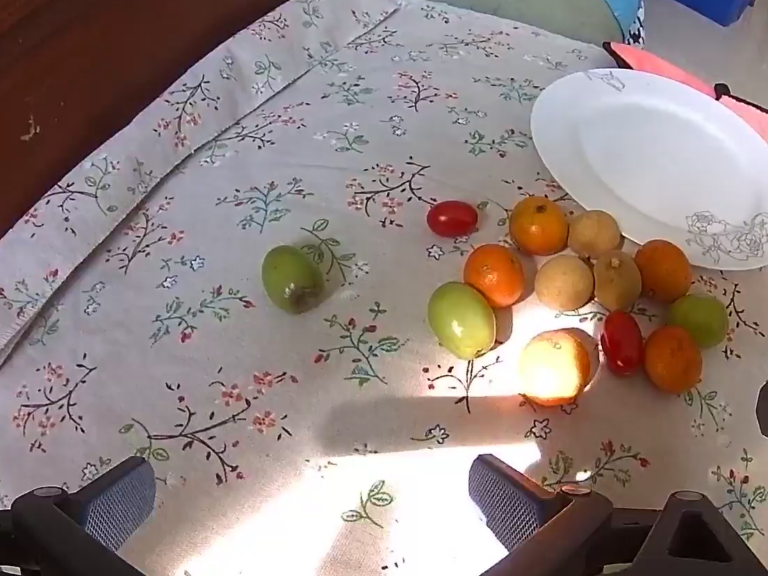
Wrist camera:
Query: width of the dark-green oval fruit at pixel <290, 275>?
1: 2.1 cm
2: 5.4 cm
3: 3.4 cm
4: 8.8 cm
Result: 3
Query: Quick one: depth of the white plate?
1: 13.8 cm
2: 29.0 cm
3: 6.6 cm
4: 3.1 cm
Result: 2
